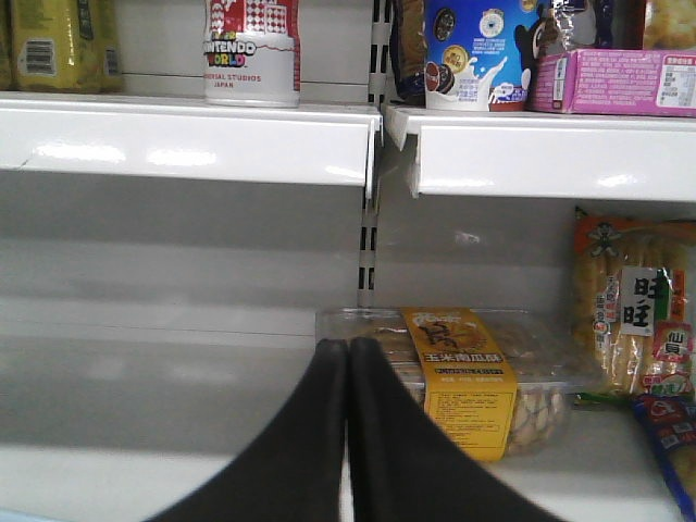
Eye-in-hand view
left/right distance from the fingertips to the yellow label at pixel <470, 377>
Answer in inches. Right: 4.0 in.
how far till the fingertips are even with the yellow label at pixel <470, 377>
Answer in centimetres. Around 25.6 cm.
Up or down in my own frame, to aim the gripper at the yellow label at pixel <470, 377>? Down.
